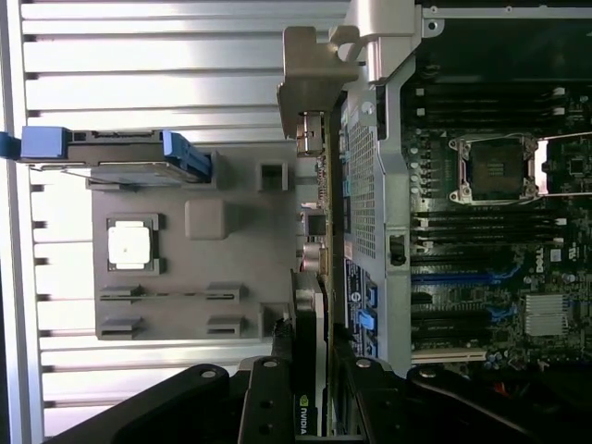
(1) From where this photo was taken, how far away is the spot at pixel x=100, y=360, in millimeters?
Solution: 400mm
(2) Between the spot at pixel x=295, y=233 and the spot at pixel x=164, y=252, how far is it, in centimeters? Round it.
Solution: 14cm
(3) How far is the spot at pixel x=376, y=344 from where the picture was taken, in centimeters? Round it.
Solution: 26cm
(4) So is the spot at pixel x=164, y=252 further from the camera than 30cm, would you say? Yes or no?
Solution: yes
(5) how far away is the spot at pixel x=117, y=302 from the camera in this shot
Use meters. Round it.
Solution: 0.37m
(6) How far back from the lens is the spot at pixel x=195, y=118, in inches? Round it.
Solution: 16in
